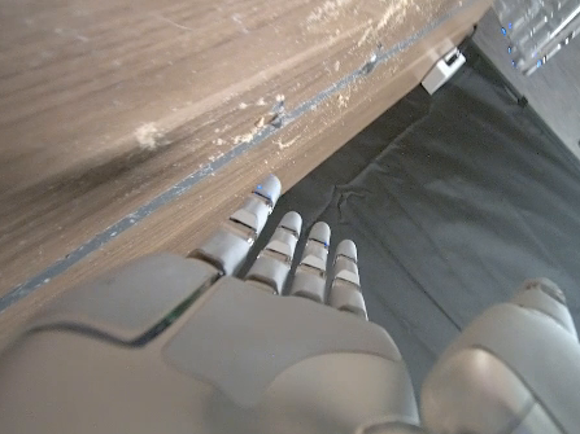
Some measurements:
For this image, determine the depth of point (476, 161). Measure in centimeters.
76.6 cm

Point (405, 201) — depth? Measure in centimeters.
66.0 cm

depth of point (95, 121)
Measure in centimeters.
15.5 cm

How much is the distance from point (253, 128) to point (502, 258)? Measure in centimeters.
73.3 cm

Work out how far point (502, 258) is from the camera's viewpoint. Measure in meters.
0.670 m

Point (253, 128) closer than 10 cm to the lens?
no

